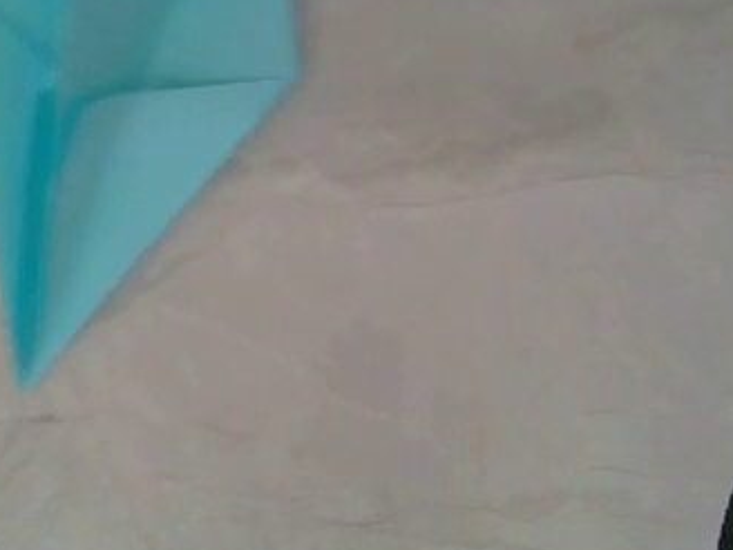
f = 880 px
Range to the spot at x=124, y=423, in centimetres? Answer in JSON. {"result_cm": 27.1}
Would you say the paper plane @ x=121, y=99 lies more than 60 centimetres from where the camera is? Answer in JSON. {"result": false}
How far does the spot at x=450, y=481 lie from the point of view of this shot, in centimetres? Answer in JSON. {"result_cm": 27.1}
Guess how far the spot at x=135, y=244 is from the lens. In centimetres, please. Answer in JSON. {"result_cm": 27.0}
